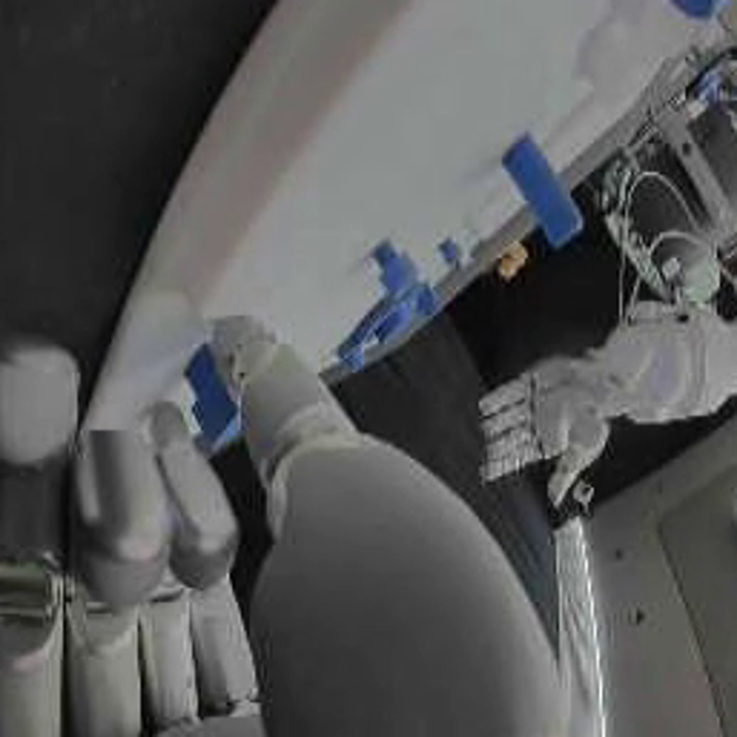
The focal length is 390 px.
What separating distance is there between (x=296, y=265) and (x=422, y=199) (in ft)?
0.193

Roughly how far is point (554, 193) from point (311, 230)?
0.107 metres

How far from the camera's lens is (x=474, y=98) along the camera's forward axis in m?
0.094

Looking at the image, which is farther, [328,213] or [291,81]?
[328,213]

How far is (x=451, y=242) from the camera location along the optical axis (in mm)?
277

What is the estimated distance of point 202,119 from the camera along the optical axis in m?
0.068

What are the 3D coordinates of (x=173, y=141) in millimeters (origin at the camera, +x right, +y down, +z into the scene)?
(-35, -38, 66)

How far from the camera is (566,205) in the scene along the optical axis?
0.481 feet

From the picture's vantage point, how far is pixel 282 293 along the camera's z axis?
111 mm

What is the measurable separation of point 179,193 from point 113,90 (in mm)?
26

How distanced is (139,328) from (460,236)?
0.267 meters

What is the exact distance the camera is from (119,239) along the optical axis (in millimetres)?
72

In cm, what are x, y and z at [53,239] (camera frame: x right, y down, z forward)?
(-5.7, -2.4, 5.6)

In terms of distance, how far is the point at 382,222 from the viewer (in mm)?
125

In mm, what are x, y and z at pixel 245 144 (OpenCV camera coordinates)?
(-21, -35, 68)

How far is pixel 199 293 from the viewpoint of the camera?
0.261 feet

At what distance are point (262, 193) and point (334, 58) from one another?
0.024 m

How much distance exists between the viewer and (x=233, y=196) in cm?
7.2

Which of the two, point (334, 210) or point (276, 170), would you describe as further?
point (334, 210)

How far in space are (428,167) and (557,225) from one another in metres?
0.068
